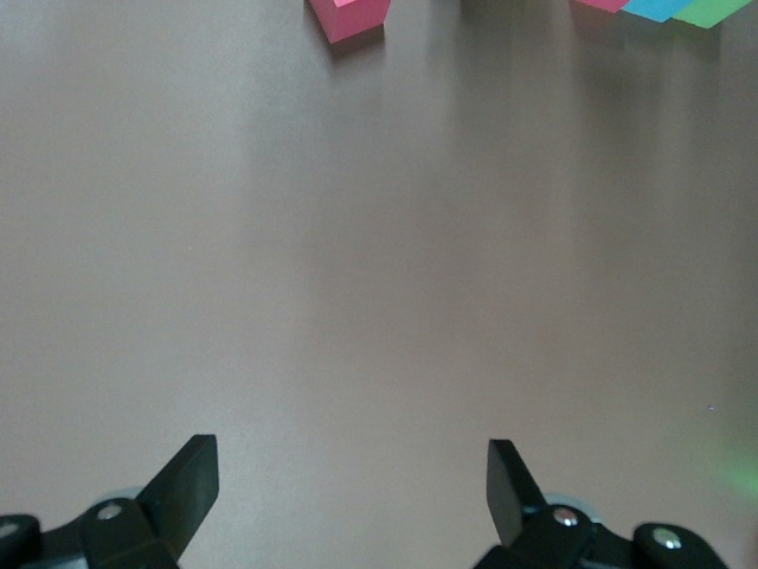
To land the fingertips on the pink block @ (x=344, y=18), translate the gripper 2 cm to the left, 28 cm up and 27 cm forward.
